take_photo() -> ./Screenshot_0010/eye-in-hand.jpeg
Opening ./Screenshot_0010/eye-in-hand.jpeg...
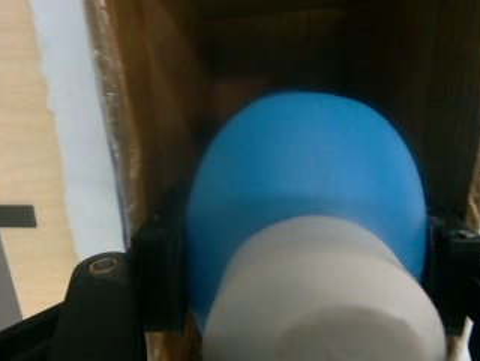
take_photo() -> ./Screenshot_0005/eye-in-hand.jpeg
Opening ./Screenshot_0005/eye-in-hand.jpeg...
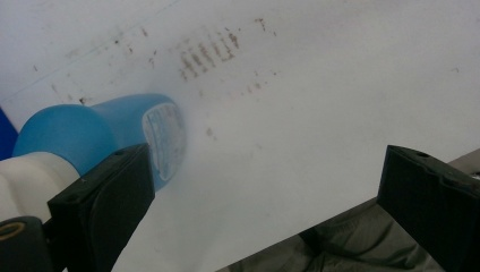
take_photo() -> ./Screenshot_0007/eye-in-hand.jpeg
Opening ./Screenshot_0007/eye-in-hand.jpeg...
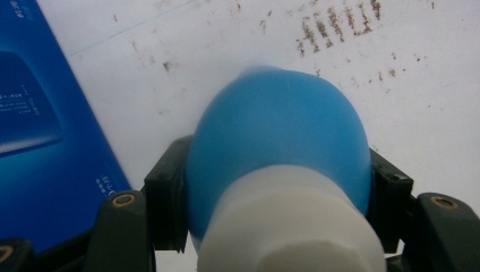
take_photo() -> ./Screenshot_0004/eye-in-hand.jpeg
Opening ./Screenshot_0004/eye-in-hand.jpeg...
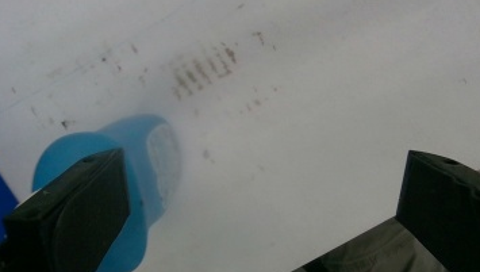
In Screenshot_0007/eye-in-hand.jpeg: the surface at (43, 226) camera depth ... 15.4cm.
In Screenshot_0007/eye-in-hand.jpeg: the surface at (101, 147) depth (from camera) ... 22.5cm.
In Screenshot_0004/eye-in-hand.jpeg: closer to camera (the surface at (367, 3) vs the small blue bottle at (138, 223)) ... The small blue bottle at (138, 223).
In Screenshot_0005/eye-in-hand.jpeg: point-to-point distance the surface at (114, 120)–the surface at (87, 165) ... 3.1cm.
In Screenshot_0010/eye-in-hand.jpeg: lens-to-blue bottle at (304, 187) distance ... 7.2cm.
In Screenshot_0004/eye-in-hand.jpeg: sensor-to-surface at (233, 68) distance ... 29.7cm.
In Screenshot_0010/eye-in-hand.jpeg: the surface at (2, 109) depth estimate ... 27.3cm.
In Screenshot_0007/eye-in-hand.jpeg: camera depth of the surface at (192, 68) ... 21.7cm.
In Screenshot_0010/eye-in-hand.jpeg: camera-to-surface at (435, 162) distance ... 8.2cm.
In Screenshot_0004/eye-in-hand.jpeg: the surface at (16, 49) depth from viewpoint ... 27.8cm.
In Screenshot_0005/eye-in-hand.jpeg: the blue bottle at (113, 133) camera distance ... 12.5cm.
